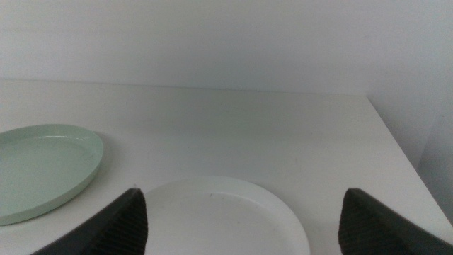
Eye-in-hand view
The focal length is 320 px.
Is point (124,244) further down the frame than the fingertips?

Yes.

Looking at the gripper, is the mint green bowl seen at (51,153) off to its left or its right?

left

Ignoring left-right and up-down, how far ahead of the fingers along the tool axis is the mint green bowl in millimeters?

288 mm forward.

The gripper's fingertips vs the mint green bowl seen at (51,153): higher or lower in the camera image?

Lower.

